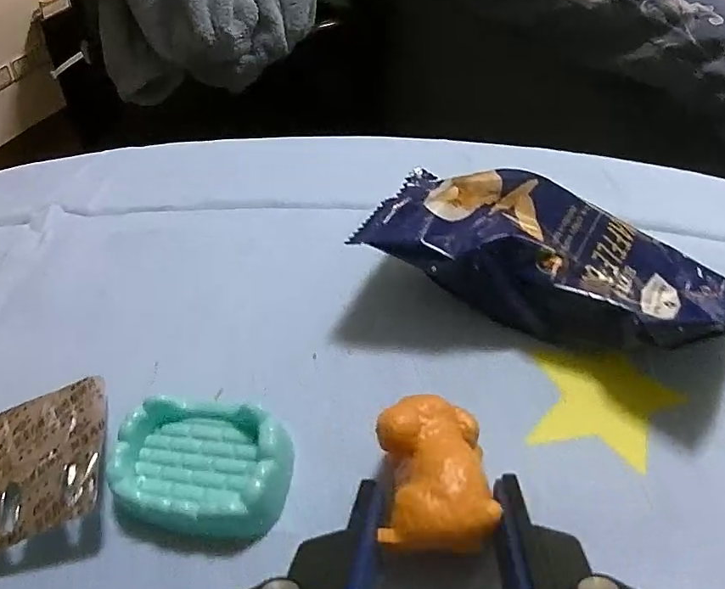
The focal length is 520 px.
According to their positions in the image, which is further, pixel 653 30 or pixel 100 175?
pixel 653 30

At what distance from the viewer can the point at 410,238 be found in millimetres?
158

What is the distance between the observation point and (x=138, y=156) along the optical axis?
0.29m

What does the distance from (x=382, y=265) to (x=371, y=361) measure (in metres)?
0.04

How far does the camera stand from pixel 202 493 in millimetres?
126

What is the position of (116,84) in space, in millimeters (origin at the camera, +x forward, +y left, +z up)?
(584, 322, 276)

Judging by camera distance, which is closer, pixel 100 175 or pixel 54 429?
pixel 54 429

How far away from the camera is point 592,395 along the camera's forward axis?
5.66 inches

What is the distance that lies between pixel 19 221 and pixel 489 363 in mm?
285

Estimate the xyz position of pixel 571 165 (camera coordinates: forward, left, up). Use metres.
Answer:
(0.235, -0.099, 0.065)

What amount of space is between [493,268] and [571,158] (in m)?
0.12

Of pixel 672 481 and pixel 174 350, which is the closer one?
pixel 672 481

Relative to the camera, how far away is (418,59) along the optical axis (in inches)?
26.37

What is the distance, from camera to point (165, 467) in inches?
5.26

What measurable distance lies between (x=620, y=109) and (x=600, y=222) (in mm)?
345

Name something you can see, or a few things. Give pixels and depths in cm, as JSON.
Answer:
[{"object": "dark blue snack wrapper", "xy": [567, 255], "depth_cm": 16.0}, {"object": "blister pack", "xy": [22, 467], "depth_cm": 13.9}, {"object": "teal toy bed", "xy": [202, 467], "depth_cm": 13.3}, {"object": "orange toy dog", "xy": [434, 460], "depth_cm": 11.0}]

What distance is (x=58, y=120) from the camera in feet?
5.73

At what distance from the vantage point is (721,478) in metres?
0.12
